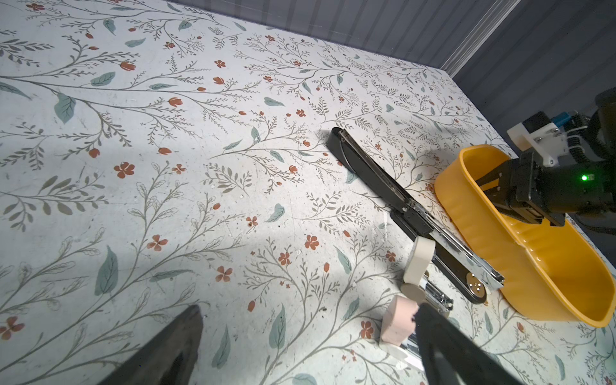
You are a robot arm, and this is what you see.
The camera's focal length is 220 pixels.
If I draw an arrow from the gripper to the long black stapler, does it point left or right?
right
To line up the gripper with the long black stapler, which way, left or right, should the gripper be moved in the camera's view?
right
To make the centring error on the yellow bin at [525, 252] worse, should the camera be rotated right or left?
left
